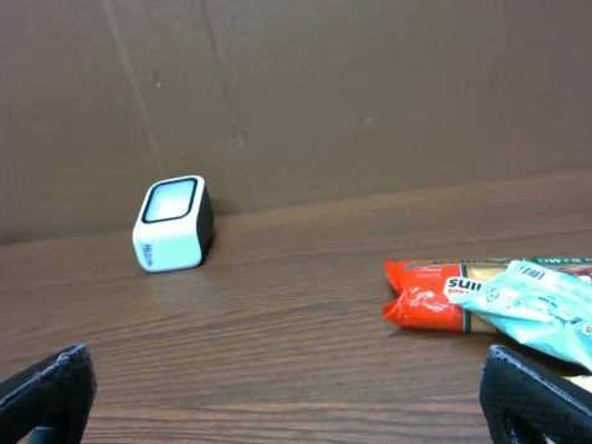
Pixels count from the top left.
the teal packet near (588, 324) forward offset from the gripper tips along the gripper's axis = 12.9 cm.
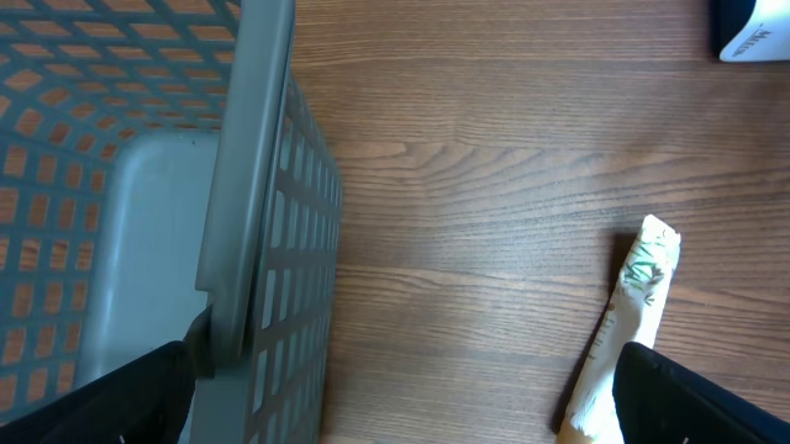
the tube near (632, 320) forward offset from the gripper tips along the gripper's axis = 19.5 cm.
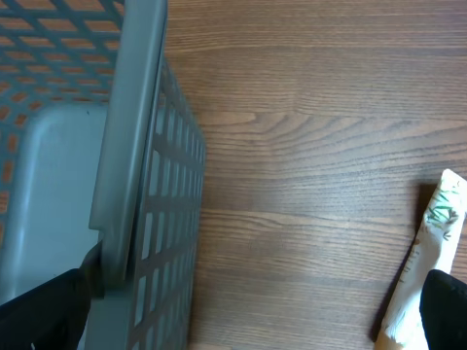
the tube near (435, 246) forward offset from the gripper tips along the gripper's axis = 19.3 cm.
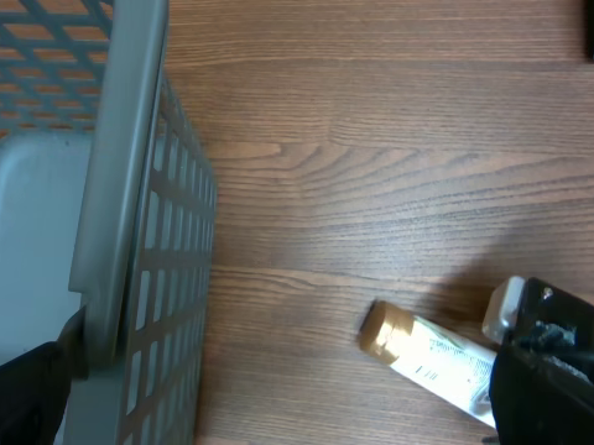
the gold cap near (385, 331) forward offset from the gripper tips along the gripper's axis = 17.9 cm.
